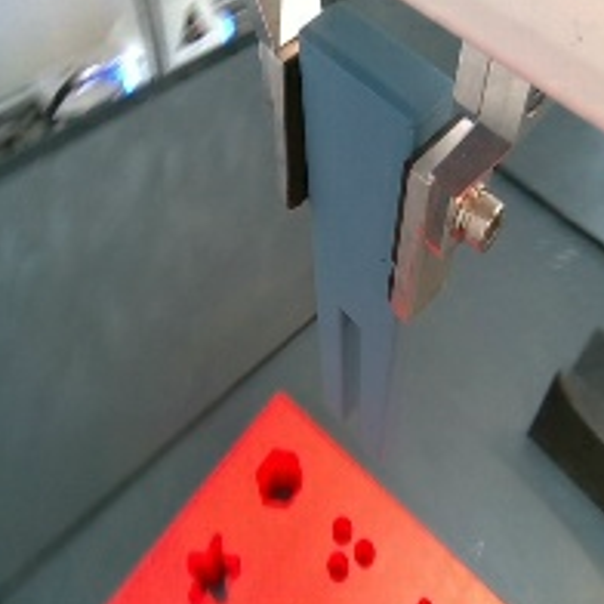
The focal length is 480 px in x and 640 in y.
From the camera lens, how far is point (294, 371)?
478 millimetres

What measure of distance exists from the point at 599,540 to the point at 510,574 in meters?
0.082

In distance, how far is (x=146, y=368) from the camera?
42.9cm

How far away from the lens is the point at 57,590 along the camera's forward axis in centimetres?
37.9

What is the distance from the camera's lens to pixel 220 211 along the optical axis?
0.459 meters

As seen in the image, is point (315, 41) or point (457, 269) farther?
point (457, 269)

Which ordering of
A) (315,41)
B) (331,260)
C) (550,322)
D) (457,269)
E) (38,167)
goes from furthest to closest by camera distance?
1. (457,269)
2. (550,322)
3. (38,167)
4. (331,260)
5. (315,41)

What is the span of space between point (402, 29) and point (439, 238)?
19.50 inches

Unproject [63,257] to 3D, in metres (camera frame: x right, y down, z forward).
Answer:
(-0.194, -0.027, 0.402)

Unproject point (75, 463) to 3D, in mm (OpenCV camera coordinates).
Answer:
(-187, 101, 403)

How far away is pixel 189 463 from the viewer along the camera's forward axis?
0.430m

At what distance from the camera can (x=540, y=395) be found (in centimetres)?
45.2

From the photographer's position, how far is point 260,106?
1.567 feet

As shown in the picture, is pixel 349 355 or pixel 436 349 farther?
pixel 436 349

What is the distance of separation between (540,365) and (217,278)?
326mm

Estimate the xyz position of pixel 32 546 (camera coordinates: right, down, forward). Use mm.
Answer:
(-216, 148, 389)

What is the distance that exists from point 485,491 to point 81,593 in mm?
337

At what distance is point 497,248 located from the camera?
55.6 cm

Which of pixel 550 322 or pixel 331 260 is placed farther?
pixel 550 322

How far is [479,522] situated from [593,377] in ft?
0.543

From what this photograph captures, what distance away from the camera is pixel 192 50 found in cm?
60.4

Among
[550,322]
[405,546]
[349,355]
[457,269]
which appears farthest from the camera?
[457,269]

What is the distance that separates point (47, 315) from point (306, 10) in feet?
1.124
